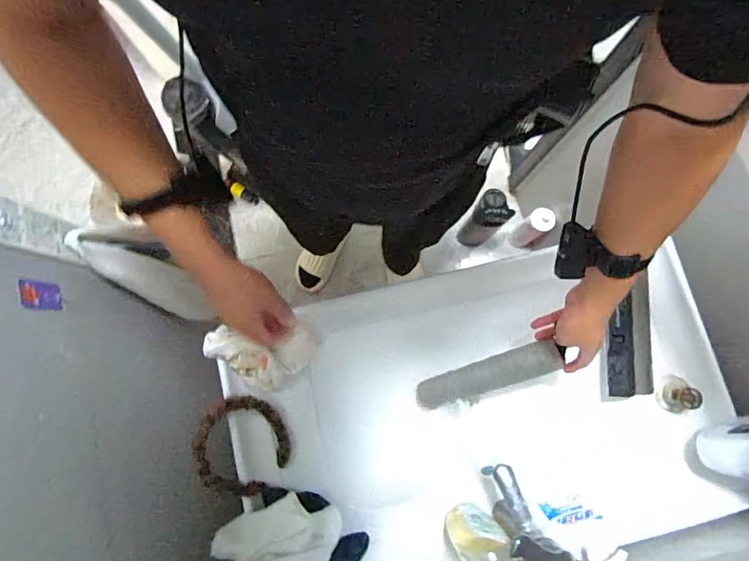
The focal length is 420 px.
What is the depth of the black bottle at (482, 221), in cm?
136.1
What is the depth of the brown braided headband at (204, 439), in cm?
65.8
